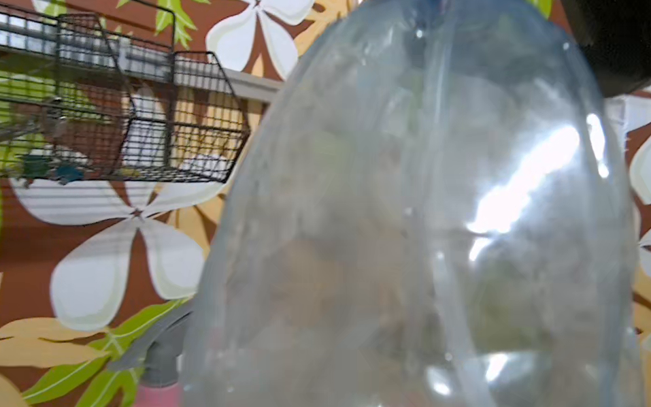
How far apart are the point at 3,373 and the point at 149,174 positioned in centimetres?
24.8

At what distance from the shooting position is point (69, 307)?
1.850 ft

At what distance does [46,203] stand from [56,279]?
0.079 metres

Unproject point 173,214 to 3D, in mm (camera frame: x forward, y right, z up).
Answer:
(639, -192, -15)

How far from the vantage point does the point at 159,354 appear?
1.098ft

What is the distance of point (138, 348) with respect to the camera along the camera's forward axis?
1.077 feet

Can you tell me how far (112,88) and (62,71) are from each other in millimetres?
52

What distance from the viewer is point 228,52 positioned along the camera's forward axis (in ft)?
2.152

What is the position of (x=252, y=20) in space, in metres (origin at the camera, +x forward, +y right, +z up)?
(0.678, -0.094, 0.238)

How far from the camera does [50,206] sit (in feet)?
1.763

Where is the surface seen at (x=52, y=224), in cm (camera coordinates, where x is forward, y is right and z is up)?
(54.1, -28.4, -2.3)

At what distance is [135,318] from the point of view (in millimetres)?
621

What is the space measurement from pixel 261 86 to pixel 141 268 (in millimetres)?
277

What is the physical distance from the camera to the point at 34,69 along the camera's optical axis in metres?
0.497

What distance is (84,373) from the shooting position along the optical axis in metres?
0.583

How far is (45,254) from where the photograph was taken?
21.28 inches
